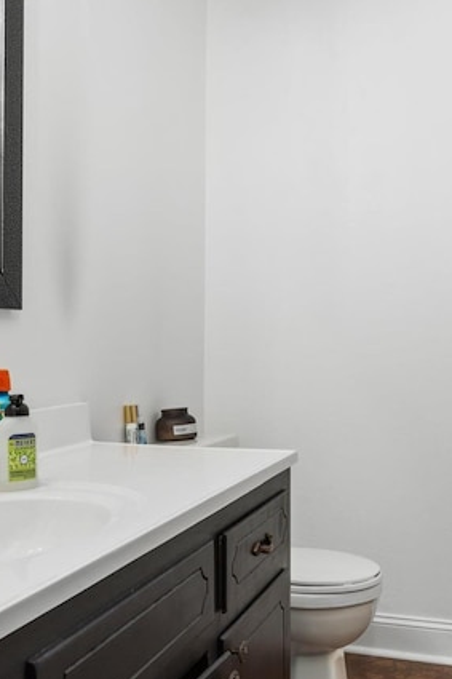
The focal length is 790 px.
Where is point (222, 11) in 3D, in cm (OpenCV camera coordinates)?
(-1, -116, 291)

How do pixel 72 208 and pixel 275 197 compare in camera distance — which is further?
pixel 275 197

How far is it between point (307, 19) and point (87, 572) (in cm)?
240

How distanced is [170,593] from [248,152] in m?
2.03

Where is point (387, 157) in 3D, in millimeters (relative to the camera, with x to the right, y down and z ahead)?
(550, -611, 2696)

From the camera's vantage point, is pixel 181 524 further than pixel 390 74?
No

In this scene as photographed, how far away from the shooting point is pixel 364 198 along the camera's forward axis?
2.72 metres

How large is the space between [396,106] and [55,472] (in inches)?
70.5

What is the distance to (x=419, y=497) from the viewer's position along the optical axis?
262cm

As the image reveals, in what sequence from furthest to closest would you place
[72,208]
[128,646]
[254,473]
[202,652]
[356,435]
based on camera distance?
[356,435] > [72,208] > [254,473] > [202,652] > [128,646]

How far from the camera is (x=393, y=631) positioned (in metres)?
2.63

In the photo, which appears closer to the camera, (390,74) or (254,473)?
(254,473)

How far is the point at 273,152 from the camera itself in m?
2.83

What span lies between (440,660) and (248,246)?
5.19 feet

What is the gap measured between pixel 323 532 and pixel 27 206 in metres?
1.55

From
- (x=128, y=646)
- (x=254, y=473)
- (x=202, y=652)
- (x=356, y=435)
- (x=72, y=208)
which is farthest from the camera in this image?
(x=356, y=435)

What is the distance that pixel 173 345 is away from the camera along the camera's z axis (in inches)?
103

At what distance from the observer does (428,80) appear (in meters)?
2.66

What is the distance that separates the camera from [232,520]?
4.52ft

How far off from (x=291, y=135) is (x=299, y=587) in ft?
5.14

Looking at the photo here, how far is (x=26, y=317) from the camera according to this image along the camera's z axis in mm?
1803

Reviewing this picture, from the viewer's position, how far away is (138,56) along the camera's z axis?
2365mm

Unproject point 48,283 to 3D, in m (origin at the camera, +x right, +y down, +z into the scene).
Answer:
(-0.41, -0.13, 1.89)
